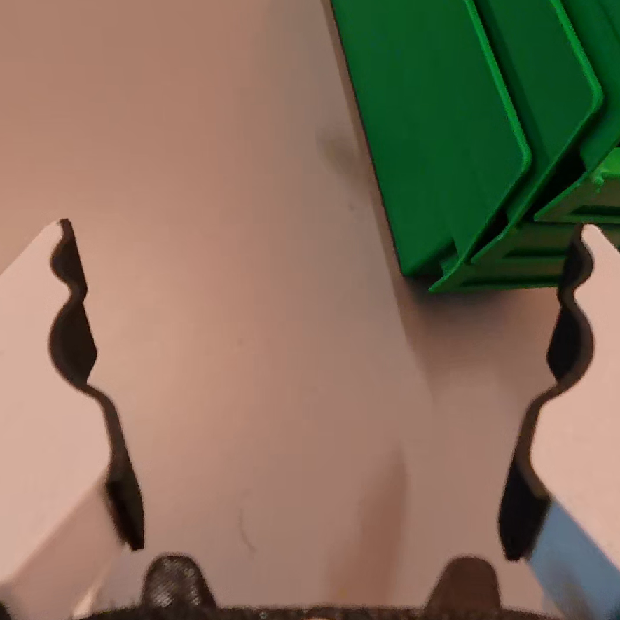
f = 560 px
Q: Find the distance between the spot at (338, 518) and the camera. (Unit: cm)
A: 21.9 cm
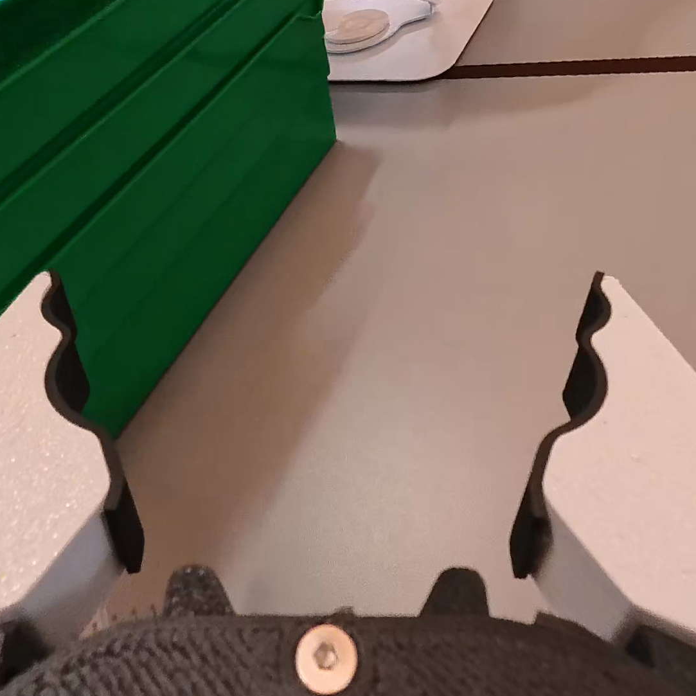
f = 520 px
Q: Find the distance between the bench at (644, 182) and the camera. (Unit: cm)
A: 28.9 cm
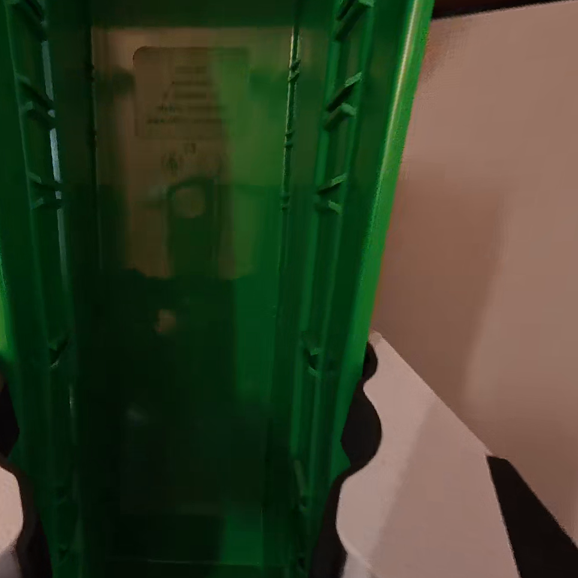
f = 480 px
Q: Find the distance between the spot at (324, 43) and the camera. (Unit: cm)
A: 16.4 cm
